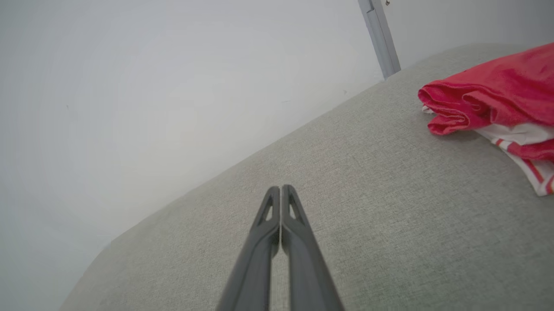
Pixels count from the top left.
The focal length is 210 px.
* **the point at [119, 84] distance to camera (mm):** 499
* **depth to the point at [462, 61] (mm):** 320
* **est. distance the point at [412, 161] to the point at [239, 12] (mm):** 481
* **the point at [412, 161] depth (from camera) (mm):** 215
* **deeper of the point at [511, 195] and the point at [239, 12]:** point at [239, 12]
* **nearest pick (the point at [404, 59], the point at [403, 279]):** point at [403, 279]
